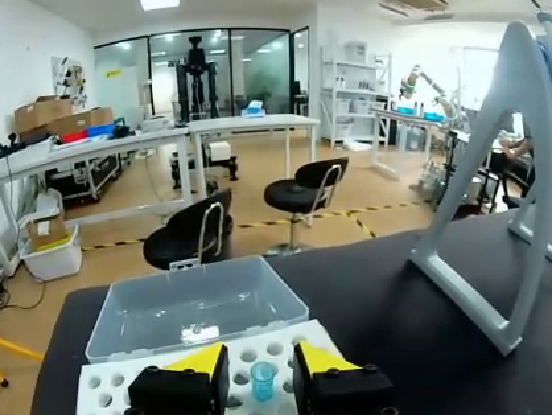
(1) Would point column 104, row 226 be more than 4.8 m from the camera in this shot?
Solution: No
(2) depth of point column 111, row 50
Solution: Around 4.20 m
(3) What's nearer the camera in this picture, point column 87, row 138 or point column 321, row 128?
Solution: Point column 87, row 138
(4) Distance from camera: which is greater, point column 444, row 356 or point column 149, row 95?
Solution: Point column 149, row 95
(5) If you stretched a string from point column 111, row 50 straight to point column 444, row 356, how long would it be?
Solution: Around 6.15 m
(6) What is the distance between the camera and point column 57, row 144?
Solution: Around 1.34 m
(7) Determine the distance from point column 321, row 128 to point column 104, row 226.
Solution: Around 3.82 m
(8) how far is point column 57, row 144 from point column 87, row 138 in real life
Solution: Around 0.25 m
